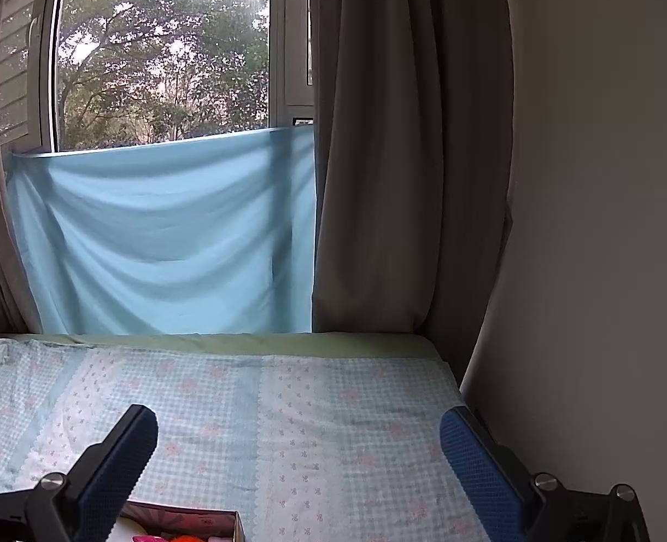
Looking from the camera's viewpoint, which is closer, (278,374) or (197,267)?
(278,374)

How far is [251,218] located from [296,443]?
2.434ft

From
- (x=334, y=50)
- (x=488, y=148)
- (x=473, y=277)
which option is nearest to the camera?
(x=334, y=50)

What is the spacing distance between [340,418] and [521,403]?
0.519 m

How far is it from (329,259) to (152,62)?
92.5cm

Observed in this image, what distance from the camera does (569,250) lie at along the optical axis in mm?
650

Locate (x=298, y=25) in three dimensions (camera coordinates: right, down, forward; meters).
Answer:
(-0.083, -0.805, 0.874)

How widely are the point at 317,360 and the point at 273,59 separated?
0.952 metres

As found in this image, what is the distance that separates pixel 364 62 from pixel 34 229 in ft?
4.437

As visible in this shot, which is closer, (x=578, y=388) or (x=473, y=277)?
(x=578, y=388)

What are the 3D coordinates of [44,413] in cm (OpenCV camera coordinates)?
(-79.3, 36.8, 60.1)

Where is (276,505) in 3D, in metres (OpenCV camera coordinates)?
(-0.100, 0.450, 0.526)

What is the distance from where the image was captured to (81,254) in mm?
1047

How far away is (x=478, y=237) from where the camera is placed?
93.7 cm

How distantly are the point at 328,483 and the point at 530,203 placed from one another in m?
0.853

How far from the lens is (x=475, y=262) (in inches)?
38.02

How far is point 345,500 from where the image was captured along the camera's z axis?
0.546 meters

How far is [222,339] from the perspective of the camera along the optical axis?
3.268ft

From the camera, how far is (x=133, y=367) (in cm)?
82.8

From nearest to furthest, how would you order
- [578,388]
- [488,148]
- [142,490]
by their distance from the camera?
[142,490]
[578,388]
[488,148]

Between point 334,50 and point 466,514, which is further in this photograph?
point 334,50

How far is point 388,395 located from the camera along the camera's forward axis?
818 mm

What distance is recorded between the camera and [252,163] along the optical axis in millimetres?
1041
